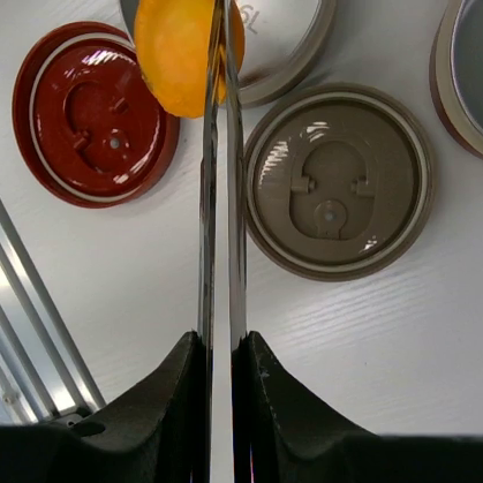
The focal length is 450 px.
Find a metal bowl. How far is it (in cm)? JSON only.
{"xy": [287, 31], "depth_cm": 26.4}
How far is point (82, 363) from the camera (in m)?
0.368
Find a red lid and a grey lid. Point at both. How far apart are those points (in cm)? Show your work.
Red lid: at (96, 135), depth: about 30.9 cm
Grey lid: at (339, 158), depth: about 27.5 cm
Offset in the image plane: about 16.1 cm
Depth offset = 30.9 - 27.5 = 3.4 cm
Total distance = sqrt(offset in the image plane^2 + depth offset^2) = sqrt(16.1^2 + 3.4^2) = 16.5 cm
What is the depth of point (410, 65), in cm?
25.7
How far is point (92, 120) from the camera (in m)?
0.307
